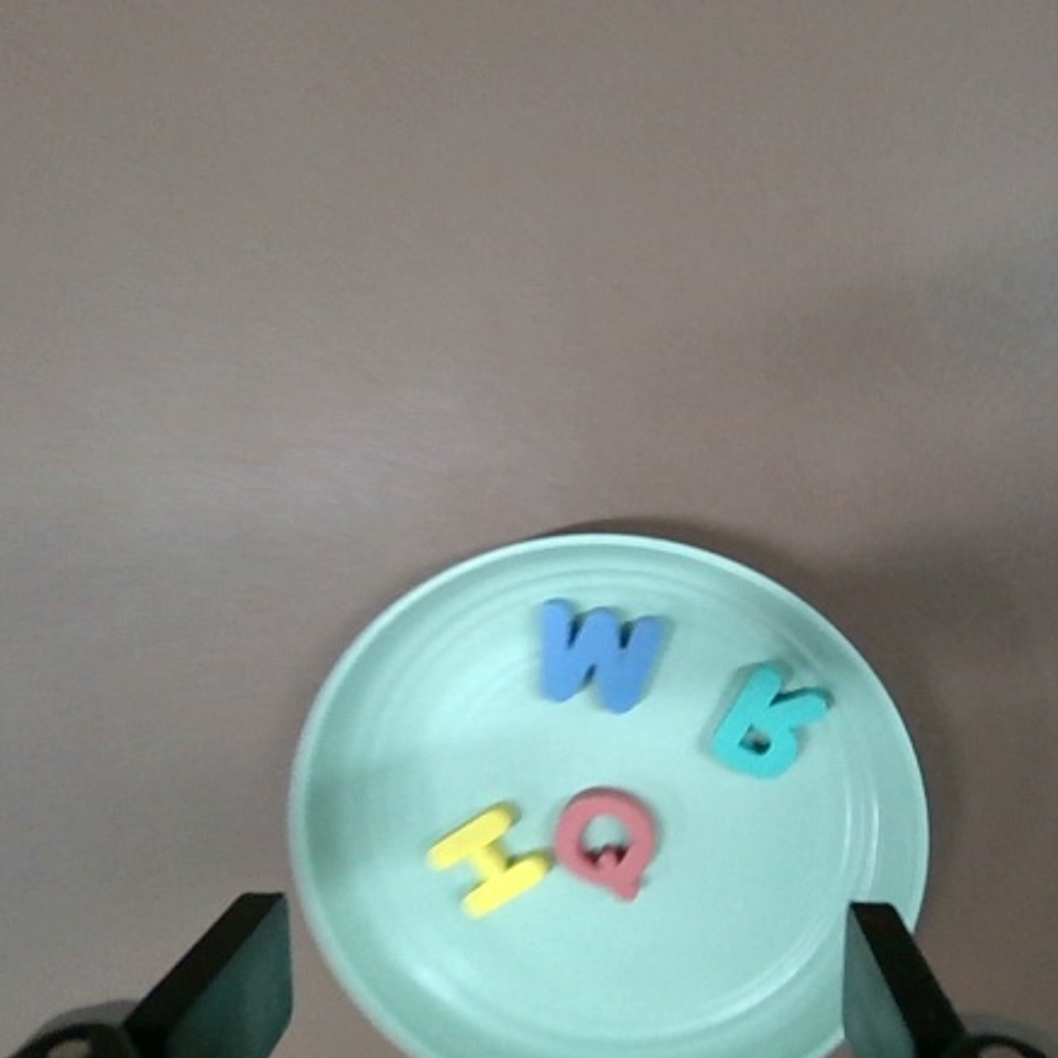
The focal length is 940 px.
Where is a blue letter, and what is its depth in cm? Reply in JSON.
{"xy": [586, 649], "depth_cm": 30.0}
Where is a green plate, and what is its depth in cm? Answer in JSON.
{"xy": [581, 1005], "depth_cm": 32.9}
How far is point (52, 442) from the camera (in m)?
0.307
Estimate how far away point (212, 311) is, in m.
0.295
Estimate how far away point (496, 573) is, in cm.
28.9
